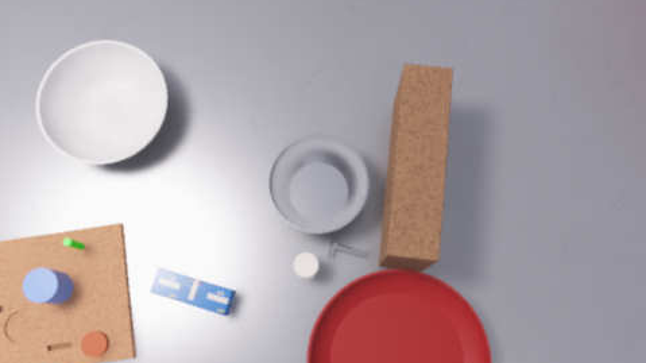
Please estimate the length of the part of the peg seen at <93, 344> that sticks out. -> 0.6 cm.
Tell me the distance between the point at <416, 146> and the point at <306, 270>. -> 16.0 cm.
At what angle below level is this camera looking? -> 75 degrees.
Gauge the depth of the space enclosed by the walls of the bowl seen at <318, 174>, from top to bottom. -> 3.4 cm.
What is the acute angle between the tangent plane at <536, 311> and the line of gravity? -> 90 degrees.
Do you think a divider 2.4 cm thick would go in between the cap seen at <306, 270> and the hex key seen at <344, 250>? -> No.
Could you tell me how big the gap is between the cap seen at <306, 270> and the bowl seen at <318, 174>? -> 1.9 cm.
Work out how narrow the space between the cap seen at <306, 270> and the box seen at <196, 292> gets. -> 6.5 cm.
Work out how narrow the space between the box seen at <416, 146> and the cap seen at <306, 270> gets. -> 6.2 cm.
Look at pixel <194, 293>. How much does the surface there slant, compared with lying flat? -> 0 degrees.
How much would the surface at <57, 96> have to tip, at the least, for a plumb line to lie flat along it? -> 34 degrees.
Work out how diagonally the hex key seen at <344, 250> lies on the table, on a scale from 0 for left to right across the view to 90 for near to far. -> 16 degrees.
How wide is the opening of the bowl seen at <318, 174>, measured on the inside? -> 9.7 cm.
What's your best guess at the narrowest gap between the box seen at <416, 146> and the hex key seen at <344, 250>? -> 1.2 cm.
